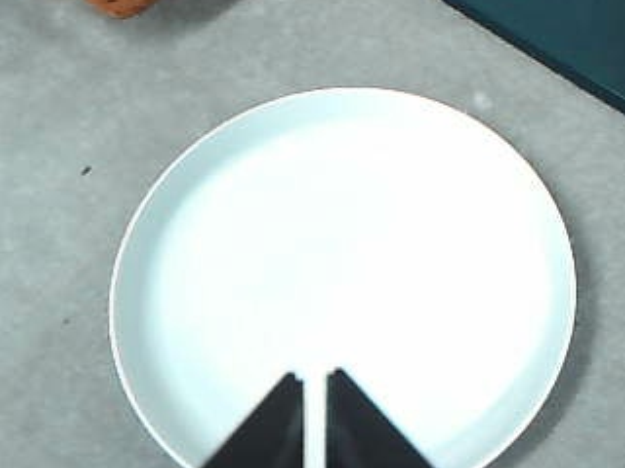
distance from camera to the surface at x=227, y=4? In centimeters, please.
approximately 46 cm
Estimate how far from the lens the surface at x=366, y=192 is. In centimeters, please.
approximately 39 cm
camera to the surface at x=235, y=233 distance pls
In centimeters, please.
approximately 39 cm
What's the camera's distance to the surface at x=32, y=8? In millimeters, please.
approximately 476 mm
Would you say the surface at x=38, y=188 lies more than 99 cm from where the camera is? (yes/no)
no
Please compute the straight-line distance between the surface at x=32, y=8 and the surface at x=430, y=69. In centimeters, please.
approximately 22 cm
